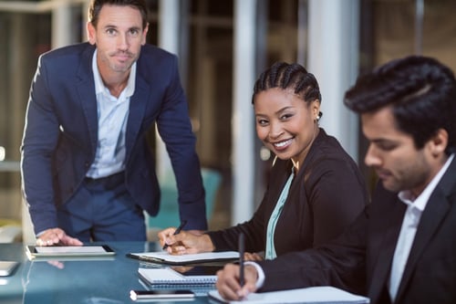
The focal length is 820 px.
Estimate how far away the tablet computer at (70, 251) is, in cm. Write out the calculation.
Edge pixels: (27, 252), (114, 250)
Real span: about 29.6 cm
Span in pixels = sqrt((114 - 27)^2 + (252 - 250)^2) = 87 px
Distance from the camera = focal length * real span / span in pixels = 820 * 29.6 / 87 = 279.0 cm
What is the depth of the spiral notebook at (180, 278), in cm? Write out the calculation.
Edge pixels: (139, 275), (216, 276)
Real span: about 20.9 cm
Span in pixels = sqrt((216 - 139)^2 + (276 - 275)^2) = 77 px
Distance from the camera = focal length * real span / span in pixels = 820 * 20.9 / 77 = 222.6 cm
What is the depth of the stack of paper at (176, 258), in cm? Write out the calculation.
Edge pixels: (127, 256), (239, 256)
Real span: about 36.0 cm
Span in pixels = 239 - 127 = 112 px
Distance from the camera = focal length * real span / span in pixels = 820 * 36.0 / 112 = 263.6 cm
